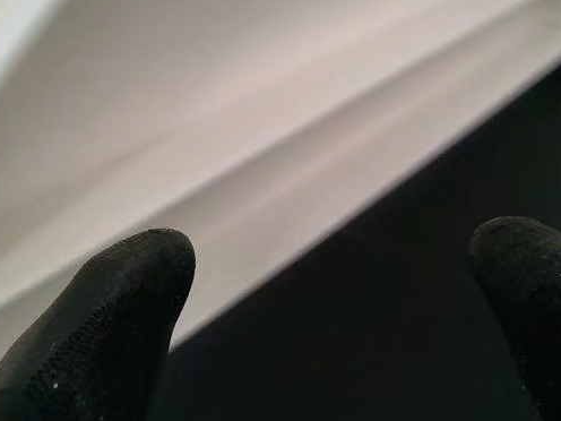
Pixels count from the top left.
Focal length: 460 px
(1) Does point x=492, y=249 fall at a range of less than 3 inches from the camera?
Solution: No.
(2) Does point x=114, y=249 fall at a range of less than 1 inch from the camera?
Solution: No.
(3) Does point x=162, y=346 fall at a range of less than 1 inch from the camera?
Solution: No.
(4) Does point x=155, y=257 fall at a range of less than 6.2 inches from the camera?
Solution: Yes.
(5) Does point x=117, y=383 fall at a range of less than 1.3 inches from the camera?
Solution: No.
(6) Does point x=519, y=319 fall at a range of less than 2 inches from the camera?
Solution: No.
